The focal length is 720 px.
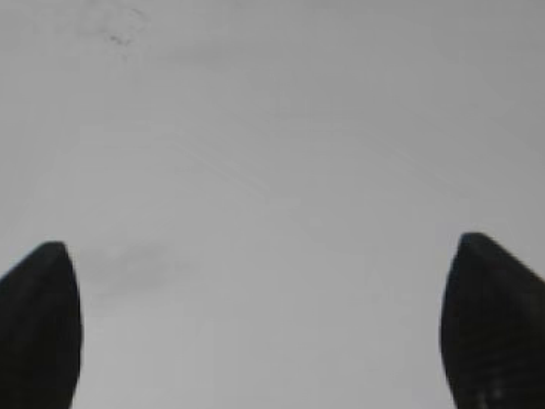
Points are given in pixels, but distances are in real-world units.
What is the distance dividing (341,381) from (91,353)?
0.376 feet

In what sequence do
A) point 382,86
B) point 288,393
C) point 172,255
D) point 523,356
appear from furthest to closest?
point 382,86
point 172,255
point 288,393
point 523,356

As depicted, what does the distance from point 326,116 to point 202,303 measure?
0.132 m

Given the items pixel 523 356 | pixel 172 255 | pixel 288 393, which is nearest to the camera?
pixel 523 356

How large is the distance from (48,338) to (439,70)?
369mm

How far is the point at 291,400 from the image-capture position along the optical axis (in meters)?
0.329

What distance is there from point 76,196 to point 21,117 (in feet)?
0.219

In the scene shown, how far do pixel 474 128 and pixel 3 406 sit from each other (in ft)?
1.179

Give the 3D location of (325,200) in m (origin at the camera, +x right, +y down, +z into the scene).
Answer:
(0.028, -0.002, 0.385)

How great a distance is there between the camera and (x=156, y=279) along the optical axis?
14.21 inches

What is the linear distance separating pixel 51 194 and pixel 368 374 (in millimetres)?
187

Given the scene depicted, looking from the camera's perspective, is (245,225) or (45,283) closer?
(45,283)

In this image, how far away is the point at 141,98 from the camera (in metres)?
0.423

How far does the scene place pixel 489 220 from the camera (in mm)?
378

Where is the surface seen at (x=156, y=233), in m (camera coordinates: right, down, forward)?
(-0.060, 0.015, 0.375)

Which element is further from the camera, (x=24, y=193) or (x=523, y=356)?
(x=24, y=193)

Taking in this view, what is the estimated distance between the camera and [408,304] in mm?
353

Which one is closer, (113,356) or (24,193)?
(113,356)

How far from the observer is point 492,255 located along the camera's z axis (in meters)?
0.113

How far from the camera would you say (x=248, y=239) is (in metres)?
0.372

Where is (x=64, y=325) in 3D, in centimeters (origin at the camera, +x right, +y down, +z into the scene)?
(-3.1, 1.8, 11.1)

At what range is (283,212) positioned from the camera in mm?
381

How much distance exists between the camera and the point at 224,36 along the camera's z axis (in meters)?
0.451
